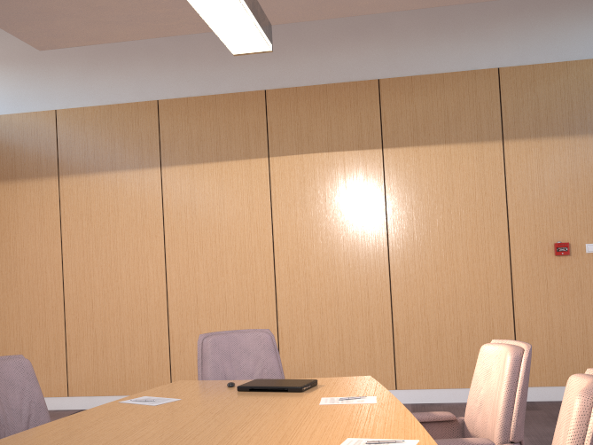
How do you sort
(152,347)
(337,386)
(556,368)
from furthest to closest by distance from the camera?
(152,347), (556,368), (337,386)

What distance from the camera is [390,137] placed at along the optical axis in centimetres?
743

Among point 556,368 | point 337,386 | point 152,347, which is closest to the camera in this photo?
point 337,386

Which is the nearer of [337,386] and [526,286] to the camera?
[337,386]

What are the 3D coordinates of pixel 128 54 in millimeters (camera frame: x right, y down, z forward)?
(-1689, -1682, 7849)

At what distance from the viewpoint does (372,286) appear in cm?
739

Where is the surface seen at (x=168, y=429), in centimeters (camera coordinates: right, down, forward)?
(-46, 75, 281)

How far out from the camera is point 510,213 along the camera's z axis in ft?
23.8

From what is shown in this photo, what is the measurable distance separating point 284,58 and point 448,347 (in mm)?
3138

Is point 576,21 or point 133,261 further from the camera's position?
point 133,261

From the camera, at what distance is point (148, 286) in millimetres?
7695

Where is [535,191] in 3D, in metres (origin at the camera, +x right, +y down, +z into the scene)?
(2.16, -0.28, 7.23)

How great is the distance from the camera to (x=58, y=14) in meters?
5.27

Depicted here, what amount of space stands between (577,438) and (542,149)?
5469mm

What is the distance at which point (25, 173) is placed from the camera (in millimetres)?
7935

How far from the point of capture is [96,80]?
7.88 meters

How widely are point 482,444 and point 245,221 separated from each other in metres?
4.85

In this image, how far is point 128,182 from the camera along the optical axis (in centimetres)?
778

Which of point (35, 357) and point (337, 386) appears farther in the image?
point (35, 357)

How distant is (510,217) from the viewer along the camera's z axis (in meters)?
7.25

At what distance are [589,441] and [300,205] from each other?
5537 mm

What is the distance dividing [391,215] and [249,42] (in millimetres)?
3860

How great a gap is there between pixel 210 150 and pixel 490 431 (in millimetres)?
4972
